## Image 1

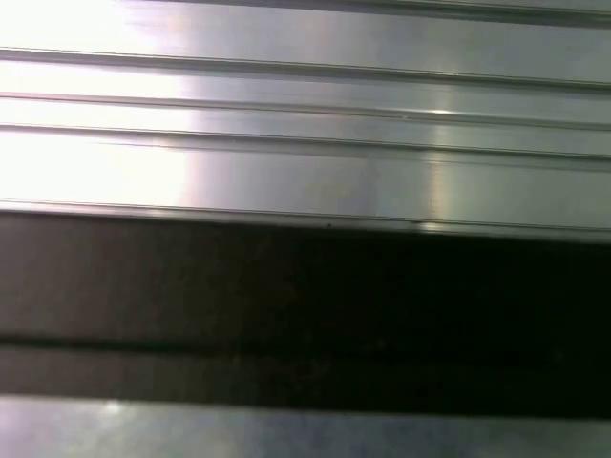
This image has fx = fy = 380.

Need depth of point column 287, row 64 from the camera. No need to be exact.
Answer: Point column 287, row 64 sits 7 inches from the camera.
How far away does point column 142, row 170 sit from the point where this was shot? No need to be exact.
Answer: From the lens, point column 142, row 170 is about 8 inches away.
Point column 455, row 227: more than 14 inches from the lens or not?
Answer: no
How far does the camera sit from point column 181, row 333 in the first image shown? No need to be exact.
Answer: The camera sees point column 181, row 333 in the first image shown at a depth of 7 inches.
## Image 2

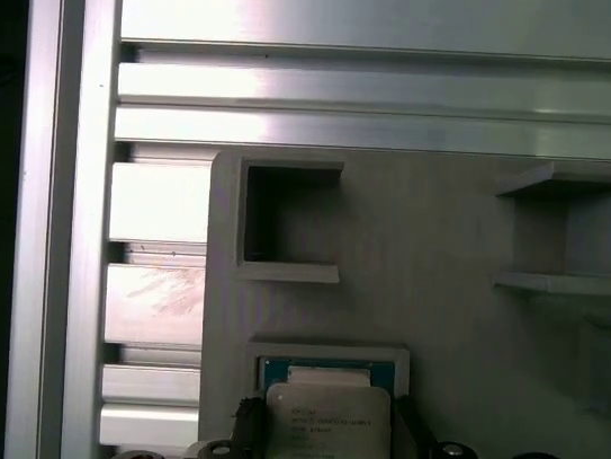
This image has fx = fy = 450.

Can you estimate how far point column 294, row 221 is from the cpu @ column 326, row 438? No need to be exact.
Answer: distance from the cpu @ column 326, row 438 to point column 294, row 221 is roughly 3 inches
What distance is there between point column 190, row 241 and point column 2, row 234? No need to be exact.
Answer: The segment joining point column 190, row 241 and point column 2, row 234 has a length of 42 inches.
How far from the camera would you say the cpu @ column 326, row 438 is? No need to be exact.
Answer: Along the camera's viewing axis, the cpu @ column 326, row 438 is 6 inches out.
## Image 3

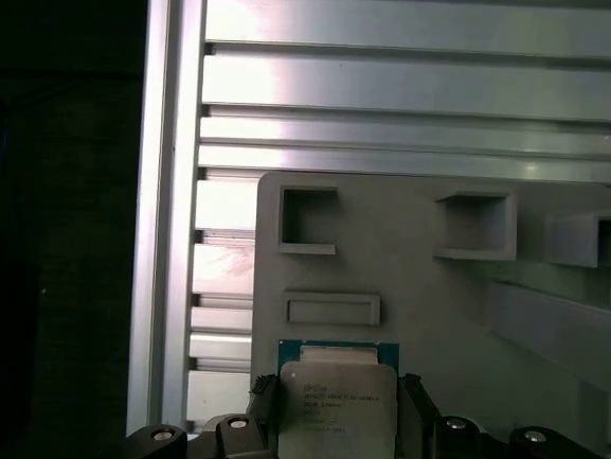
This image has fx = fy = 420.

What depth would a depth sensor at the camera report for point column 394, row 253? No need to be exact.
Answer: The camera sees point column 394, row 253 at a depth of 10 inches.
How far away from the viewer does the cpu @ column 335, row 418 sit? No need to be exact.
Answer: Looking through the camera, the cpu @ column 335, row 418 is about 6 inches away.
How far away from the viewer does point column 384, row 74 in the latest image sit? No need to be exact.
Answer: Relative to the camera, point column 384, row 74 in the latest image sits at a depth of 10 inches.
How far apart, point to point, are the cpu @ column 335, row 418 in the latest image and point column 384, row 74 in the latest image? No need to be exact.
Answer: The cpu @ column 335, row 418 in the latest image and point column 384, row 74 in the latest image are 8 inches apart.
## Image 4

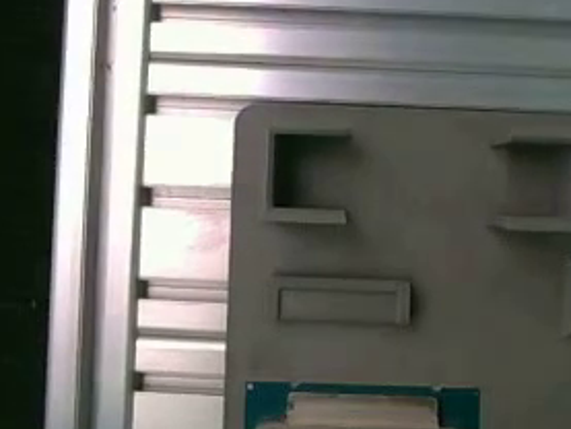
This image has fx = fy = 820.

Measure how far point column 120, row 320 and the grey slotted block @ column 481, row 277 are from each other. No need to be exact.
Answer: The actual distance between point column 120, row 320 and the grey slotted block @ column 481, row 277 is close to 6 inches.
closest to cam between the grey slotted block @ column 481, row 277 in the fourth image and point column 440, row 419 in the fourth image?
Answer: Comparing the grey slotted block @ column 481, row 277 in the fourth image and point column 440, row 419 in the fourth image, the smaller distance from the camera belongs to point column 440, row 419 in the fourth image.
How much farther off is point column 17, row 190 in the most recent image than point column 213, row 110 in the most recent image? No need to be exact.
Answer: Point column 17, row 190 in the most recent image is more remote from the camera than point column 213, row 110 in the most recent image by 33 inches.
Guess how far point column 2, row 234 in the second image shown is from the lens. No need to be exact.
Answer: Point column 2, row 234 in the second image shown is at a depth of 40 inches.
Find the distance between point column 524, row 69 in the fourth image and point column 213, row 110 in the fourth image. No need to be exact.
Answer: Point column 524, row 69 in the fourth image and point column 213, row 110 in the fourth image are 5 inches apart.
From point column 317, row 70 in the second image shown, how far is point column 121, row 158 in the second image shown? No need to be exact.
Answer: In the real scene, point column 317, row 70 in the second image shown and point column 121, row 158 in the second image shown are separated by 3 inches, point to point.
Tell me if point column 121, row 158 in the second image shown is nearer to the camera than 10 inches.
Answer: yes
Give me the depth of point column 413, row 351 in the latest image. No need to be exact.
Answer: From where the picture was taken, point column 413, row 351 in the latest image is about 14 inches away.
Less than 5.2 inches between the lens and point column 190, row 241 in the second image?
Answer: no
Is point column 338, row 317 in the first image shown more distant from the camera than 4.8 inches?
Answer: yes
